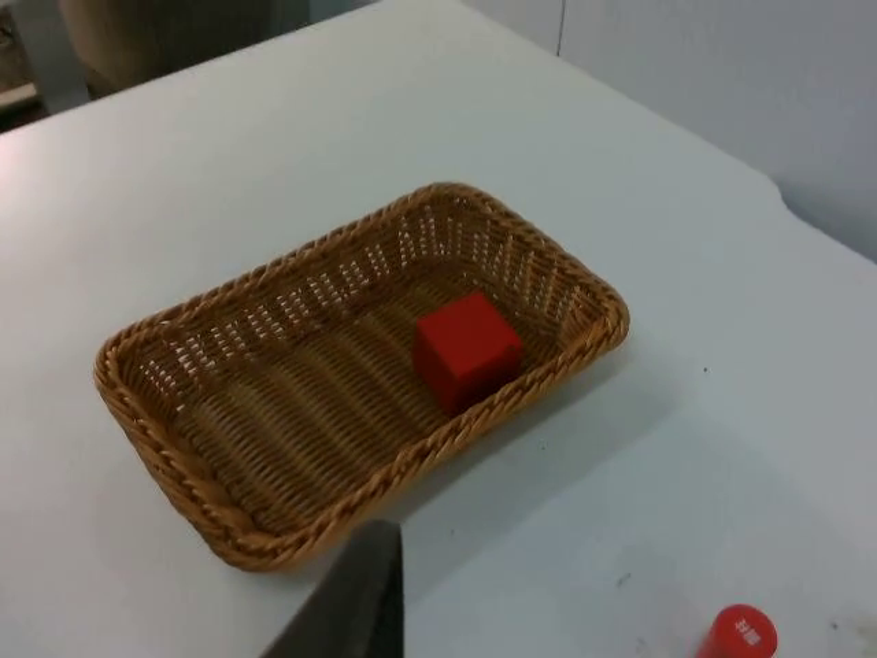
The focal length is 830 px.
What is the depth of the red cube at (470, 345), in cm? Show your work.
Actual span ≈ 6.4 cm
Edge pixels: (423, 378), (504, 322)
Apparent span = sqrt((504 - 423)^2 + (378 - 322)^2) = 98 px
Depth = focal length * actual span / apparent span = 830 * 6.4 / 98 = 54.2 cm
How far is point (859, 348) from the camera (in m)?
0.603
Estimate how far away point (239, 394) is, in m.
0.548
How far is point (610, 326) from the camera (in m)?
0.528
